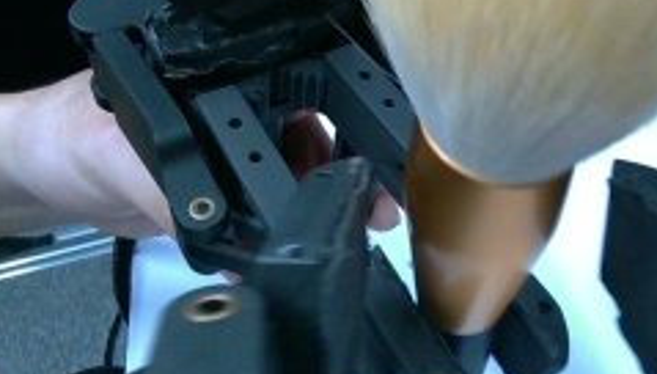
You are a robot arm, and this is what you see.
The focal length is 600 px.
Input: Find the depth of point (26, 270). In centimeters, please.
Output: approx. 136.9 cm
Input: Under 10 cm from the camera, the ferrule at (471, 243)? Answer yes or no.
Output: yes
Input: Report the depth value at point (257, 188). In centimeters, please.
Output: approx. 12.7 cm
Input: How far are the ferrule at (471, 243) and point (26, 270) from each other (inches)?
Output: approx. 57.0 in
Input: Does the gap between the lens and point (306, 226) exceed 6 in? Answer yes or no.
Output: no
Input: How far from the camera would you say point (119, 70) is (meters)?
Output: approx. 0.141 m
